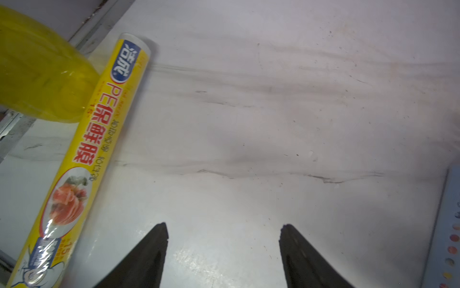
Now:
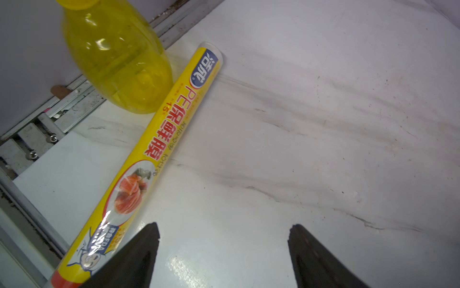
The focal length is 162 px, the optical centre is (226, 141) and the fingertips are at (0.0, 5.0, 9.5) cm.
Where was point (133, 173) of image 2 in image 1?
[65, 182]
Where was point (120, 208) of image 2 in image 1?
[57, 220]
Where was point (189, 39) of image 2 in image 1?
[115, 34]
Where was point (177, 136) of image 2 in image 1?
[110, 136]
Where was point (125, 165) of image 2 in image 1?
[56, 177]
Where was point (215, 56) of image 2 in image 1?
[137, 45]
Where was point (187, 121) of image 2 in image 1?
[121, 119]
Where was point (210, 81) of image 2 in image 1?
[139, 73]
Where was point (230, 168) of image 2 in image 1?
[178, 156]
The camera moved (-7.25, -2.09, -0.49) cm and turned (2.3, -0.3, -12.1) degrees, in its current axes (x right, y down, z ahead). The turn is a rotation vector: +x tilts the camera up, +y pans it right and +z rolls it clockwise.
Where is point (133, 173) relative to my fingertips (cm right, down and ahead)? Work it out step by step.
Same point in image 1: (65, 182)
Lens distortion: small
With the camera's turn undone = (65, 182) rotated by (-2.3, 0.3, 12.1) degrees = (60, 154)
Disparity in x = 60 - 133 = -73 px
Pixels from centre = 60 - 226 = -166 px
Depth = (focal length × move right - pixels from centre × move ahead) / disparity = (162 × (-7.25) - (-166) × (-0.49)) / (-73) = (-1174.5 - 81.34) / (-73) = -1255.84 / (-73) = 17.2 cm
Right of the camera ≈ -10.0 cm
Down from the camera ≈ 3.1 cm
From the fingertips = (right, down, depth) - fingertips = (-10.0, 3.1, 17.2) - (0.0, 5.0, 9.5) = (-10.0, -1.9, 7.7) cm
Would the fingertips close on that exact spot? no
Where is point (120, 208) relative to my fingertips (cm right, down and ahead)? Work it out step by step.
Same point in image 1: (57, 220)
Lens distortion: small
With the camera's turn undone = (57, 220) rotated by (-2.3, 0.3, 12.1) degrees = (42, 190)
Disparity in x = 42 - 120 = -78 px
Pixels from centre = 42 - 226 = -184 px
Depth = (focal length × move right - pixels from centre × move ahead) / disparity = (162 × (-7.25) - (-184) × (-0.49)) / (-78) = (-1174.5 - 90.16) / (-78) = -1264.66 / (-78) = 16.2 cm
Right of the camera ≈ -10.7 cm
Down from the camera ≈ 6.2 cm
From the fingertips = (right, down, depth) - fingertips = (-10.7, 6.2, 16.2) - (0.0, 5.0, 9.5) = (-10.7, 1.2, 6.7) cm
Would the fingertips close on that exact spot? no
